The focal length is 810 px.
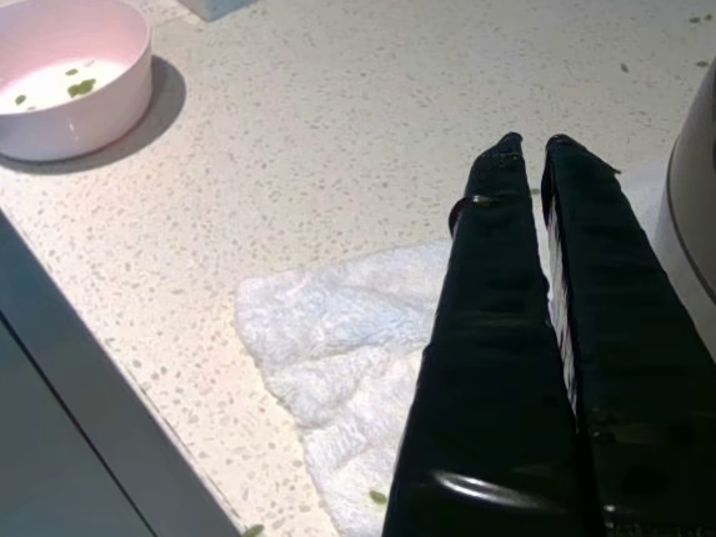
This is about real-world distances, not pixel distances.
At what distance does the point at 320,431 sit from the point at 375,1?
0.315 m

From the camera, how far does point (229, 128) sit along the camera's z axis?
477mm

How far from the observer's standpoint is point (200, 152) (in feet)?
1.532

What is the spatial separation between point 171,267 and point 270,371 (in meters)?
0.088

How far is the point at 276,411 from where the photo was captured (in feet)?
1.185

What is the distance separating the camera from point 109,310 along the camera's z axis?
0.409 m

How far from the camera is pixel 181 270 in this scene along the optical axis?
417mm

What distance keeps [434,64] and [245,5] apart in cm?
14.6

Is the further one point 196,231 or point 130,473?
point 130,473

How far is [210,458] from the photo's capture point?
0.353 m

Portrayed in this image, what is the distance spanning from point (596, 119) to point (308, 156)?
0.165 meters

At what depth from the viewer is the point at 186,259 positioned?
42.1 cm

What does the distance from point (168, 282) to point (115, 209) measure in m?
0.064

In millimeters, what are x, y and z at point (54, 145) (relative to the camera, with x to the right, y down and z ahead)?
(-161, -67, 456)

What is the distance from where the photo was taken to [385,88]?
1.575 feet

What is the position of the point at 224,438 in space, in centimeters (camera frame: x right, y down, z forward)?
(-5.5, 7.1, 35.7)

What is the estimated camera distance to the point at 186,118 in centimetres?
48.6

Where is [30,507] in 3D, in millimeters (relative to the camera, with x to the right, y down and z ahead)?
(-288, 212, 785)

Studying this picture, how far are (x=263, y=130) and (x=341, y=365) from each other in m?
0.172
